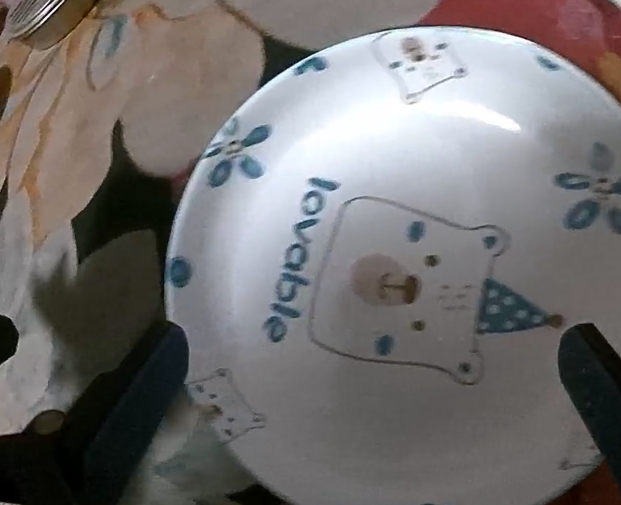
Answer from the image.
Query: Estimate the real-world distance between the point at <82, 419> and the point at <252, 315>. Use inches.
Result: 4.5
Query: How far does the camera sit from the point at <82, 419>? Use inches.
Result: 2.9
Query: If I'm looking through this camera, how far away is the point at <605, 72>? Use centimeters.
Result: 16.6
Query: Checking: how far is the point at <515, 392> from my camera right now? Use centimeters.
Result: 14.7
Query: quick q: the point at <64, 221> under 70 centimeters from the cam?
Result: Yes
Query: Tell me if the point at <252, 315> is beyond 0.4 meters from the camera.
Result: No
